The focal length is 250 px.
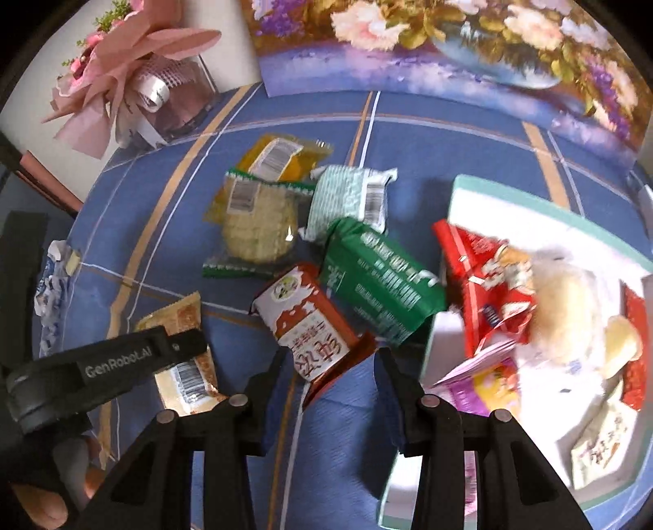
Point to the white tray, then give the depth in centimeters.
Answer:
(469,196), 15.8 centimeters

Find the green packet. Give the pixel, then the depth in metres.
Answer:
(376, 277), 0.127 metres

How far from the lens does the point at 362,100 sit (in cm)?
24.1

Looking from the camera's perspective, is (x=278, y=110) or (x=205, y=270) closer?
(x=205, y=270)

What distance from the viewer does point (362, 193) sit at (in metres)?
0.160

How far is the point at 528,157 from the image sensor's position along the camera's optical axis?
17.8 cm

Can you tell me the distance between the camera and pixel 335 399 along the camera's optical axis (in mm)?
148

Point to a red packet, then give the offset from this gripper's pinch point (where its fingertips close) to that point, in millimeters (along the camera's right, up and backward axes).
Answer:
[486,277], offset (77, 41, 20)

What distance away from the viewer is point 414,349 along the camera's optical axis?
148 mm

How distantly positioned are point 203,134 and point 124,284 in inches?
9.33

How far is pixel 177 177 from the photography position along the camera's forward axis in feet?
0.845

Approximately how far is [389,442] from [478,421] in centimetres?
8.5

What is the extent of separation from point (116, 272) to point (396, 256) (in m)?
0.319

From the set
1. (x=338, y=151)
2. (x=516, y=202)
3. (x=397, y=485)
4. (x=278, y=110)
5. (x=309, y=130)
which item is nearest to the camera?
(x=397, y=485)

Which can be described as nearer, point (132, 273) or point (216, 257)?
point (216, 257)

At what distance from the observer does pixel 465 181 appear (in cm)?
14.8

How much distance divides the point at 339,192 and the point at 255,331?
0.115 meters

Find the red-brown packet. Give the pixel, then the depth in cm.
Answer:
(310, 326), 14.0 cm

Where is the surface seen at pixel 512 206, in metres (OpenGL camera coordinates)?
(0.140, 0.062, -0.148)

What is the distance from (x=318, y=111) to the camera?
24.6cm

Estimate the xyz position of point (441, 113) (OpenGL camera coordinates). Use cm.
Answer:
(12.6, 19.7, -21.5)
